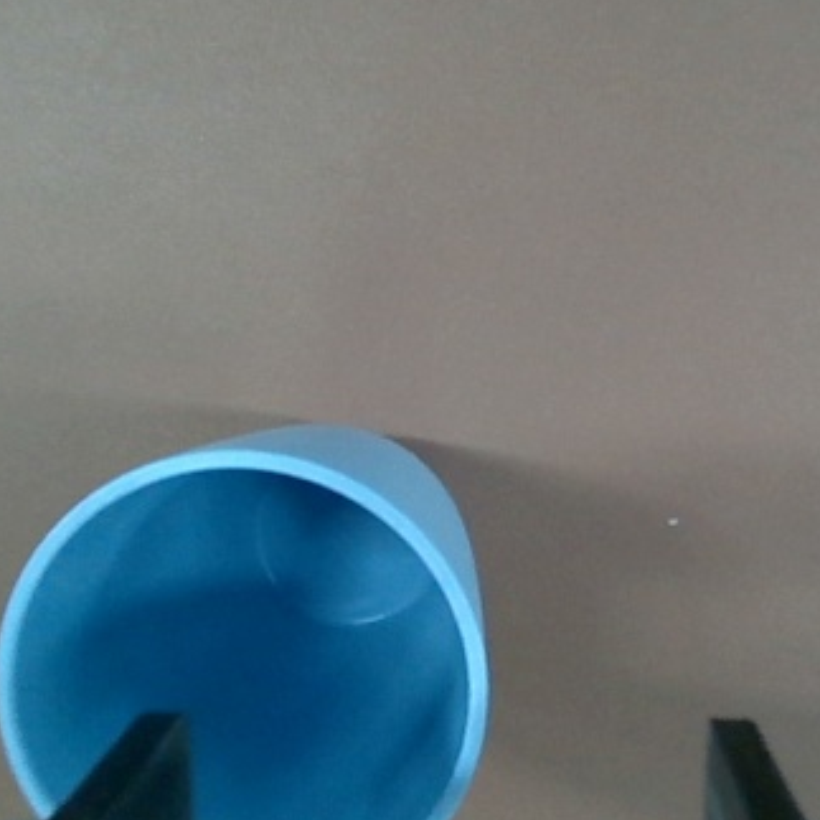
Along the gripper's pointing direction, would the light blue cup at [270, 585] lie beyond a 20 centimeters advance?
nope
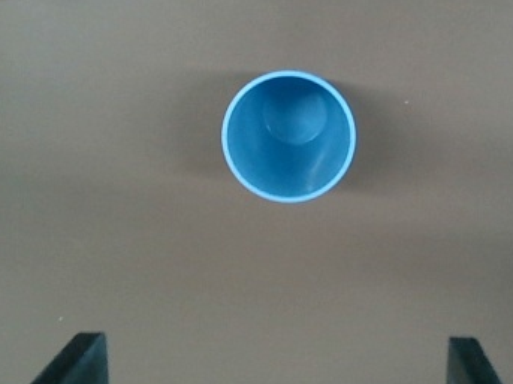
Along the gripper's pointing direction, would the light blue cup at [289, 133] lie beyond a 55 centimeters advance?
nope
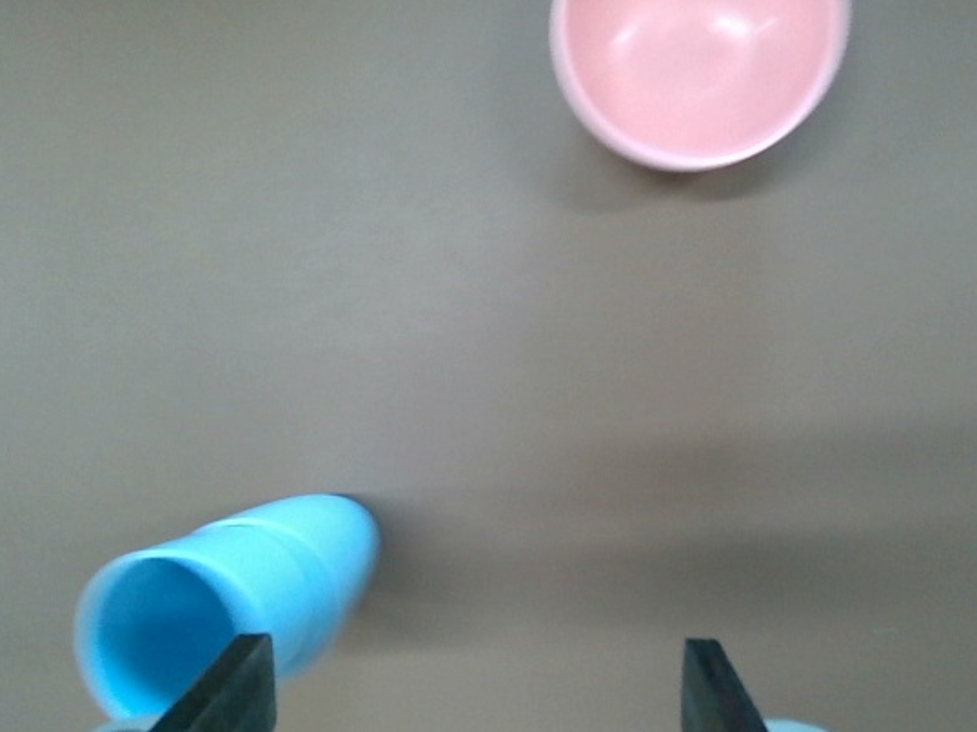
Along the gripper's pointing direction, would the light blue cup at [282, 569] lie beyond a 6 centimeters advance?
yep
